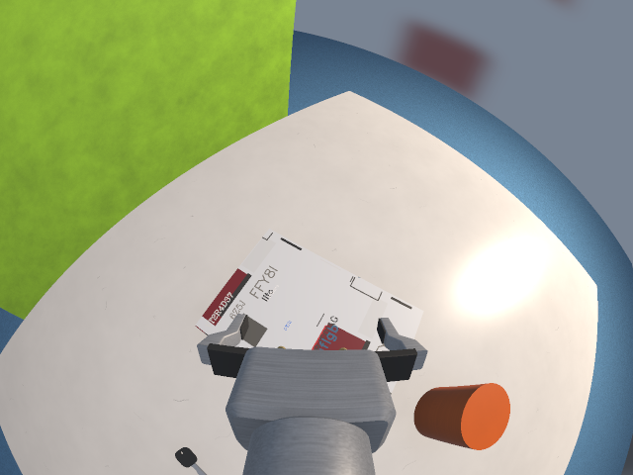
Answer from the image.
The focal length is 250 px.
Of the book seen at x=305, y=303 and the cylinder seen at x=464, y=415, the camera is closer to the cylinder.
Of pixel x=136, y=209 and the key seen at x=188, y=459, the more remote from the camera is pixel x=136, y=209.
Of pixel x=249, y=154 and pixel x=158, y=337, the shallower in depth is pixel x=158, y=337.
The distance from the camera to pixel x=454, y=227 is 33.6 centimetres.
